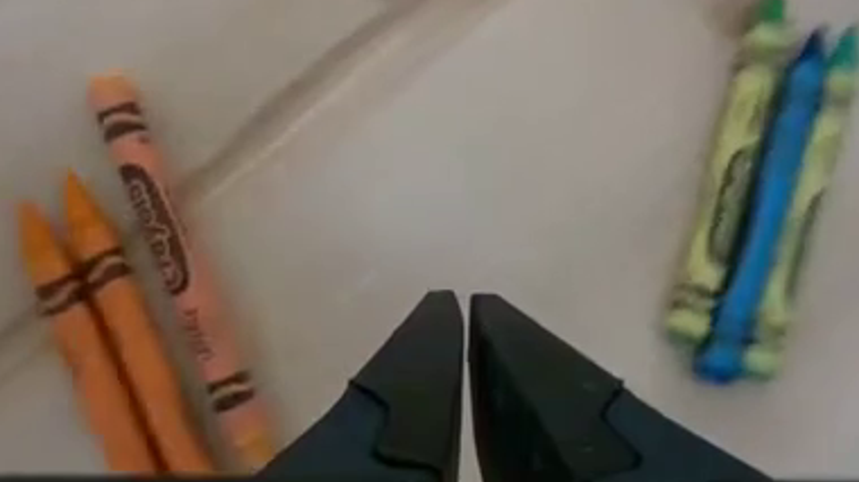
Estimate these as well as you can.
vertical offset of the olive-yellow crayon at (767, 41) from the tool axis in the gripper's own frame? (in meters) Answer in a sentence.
The up/down move of the end effector in its own frame that lines it up with the olive-yellow crayon at (767, 41) is 0.030 m up.
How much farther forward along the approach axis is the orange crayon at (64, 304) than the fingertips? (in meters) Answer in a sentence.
The forward distance from the fingertips along the gripper's pointing direction to the orange crayon at (64, 304) is 0.035 m.
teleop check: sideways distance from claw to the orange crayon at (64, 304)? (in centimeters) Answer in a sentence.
To be in line with the orange crayon at (64, 304), the fingertips should slide 7.8 cm to the left.
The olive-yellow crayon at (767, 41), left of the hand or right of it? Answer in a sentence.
From the hand's current position, the olive-yellow crayon at (767, 41) is to the right.
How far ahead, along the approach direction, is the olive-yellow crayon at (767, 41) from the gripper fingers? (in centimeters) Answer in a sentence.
The along-axis distance from the fingertips to the olive-yellow crayon at (767, 41) works out to 8.3 cm.
